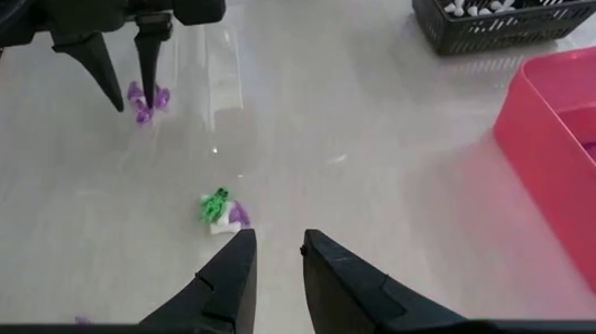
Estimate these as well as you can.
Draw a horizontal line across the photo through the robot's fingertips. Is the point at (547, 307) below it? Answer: Yes.
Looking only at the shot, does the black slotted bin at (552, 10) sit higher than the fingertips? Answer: Yes.
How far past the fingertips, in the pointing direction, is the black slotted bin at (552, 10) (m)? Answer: In the pointing direction, the distance still to close between the jaws and the black slotted bin is 0.265 m.
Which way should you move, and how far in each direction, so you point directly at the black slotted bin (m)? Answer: Relative to where the gripper currently aims, the black slotted bin lies 0.259 m right and 0.091 m up.
